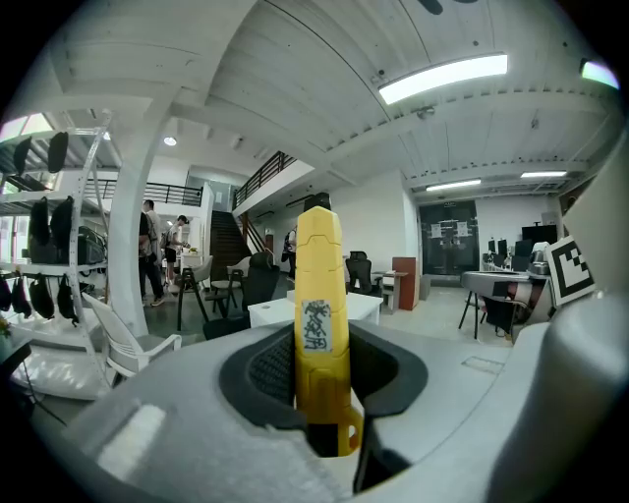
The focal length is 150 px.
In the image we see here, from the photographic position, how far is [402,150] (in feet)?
7.00

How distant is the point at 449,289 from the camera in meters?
3.30

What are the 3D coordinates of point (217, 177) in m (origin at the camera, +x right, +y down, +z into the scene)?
(-3.892, -2.761, 4.862)

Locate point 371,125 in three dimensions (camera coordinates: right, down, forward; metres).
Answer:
(0.780, -1.737, 1.675)

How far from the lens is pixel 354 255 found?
2.67 meters

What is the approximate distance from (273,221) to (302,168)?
3309 mm

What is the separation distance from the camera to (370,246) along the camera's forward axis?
3.17 meters

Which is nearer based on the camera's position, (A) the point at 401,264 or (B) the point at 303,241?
(B) the point at 303,241

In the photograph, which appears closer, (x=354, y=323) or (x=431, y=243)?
(x=354, y=323)

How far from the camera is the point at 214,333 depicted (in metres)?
1.02

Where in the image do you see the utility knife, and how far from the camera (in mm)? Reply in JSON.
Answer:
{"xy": [320, 295], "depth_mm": 94}

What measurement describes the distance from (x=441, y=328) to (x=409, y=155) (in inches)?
116.76

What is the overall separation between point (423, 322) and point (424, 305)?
868 millimetres

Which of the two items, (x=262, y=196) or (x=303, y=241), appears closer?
(x=303, y=241)

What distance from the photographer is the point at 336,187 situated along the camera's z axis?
3779 millimetres

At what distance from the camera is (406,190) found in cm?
295.3

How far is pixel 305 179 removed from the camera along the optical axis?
295.0cm

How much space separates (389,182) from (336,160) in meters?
1.28
